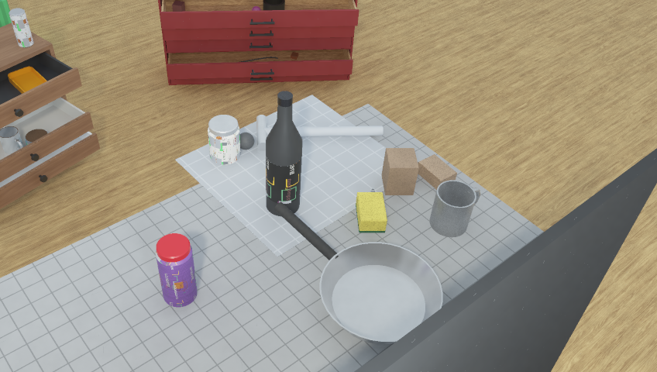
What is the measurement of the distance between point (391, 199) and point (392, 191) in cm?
2.0

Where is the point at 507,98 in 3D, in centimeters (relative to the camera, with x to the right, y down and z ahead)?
(87.5, -43.1, 321.5)

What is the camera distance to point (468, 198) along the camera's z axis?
1.445 meters

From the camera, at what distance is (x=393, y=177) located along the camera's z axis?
148.6 centimetres

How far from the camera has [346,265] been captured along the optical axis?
1345mm

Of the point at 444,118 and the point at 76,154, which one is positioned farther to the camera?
the point at 444,118

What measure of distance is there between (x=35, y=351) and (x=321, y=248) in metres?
0.561

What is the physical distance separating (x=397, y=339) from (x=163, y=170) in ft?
5.564

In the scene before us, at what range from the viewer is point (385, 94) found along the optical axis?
3173 millimetres

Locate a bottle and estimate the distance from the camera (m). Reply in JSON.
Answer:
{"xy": [283, 159], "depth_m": 1.339}

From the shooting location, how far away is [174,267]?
3.861ft

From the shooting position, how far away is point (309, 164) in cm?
158.5

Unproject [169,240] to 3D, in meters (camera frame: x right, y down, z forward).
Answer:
(-0.289, 0.099, 1.189)

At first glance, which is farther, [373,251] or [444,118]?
[444,118]

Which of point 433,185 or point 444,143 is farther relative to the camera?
point 444,143

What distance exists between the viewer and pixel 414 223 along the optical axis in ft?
4.812

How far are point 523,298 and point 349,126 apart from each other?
2.432ft

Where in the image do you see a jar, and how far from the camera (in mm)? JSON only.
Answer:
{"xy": [176, 270], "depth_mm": 1182}

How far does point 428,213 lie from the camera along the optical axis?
4.896ft
